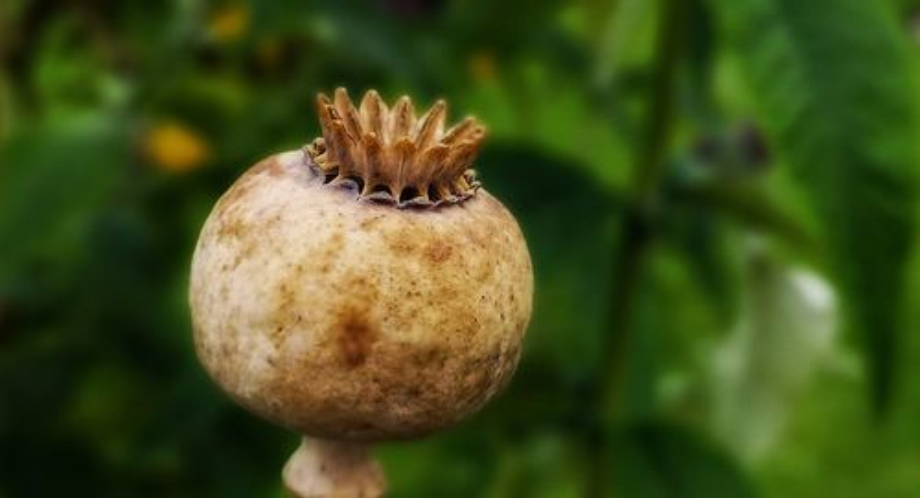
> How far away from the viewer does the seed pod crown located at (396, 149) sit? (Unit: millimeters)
261 mm.
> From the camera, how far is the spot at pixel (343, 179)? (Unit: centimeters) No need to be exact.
Approximately 26 cm.
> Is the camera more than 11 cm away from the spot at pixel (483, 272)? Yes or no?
yes
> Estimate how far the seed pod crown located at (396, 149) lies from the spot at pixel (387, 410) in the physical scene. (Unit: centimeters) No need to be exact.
Around 3 cm.
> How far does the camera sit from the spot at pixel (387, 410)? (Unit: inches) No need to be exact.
Approximately 10 in.
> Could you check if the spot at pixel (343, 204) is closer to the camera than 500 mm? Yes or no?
yes
